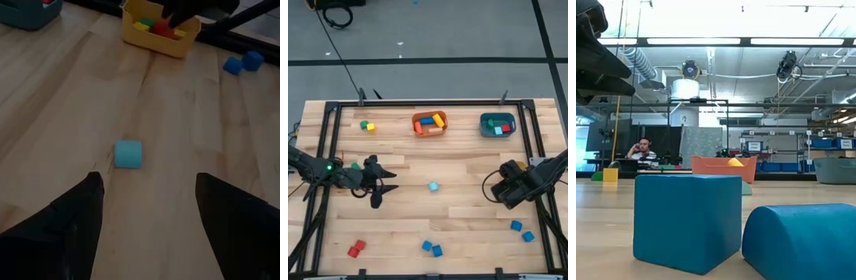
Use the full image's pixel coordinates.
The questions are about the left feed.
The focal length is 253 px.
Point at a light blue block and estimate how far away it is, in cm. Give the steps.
Pixel: (128, 154)
Endpoints: (128, 140), (128, 168)
Apparent size = 168 - 140 = 28 px
Actual size ~ 3.2 cm
Depth = focal length * actual size / apparent size = 253 * 3.2 / 28 = 28.9 cm
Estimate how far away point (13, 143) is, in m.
0.28
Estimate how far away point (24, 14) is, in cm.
42.9
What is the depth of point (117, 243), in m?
0.23
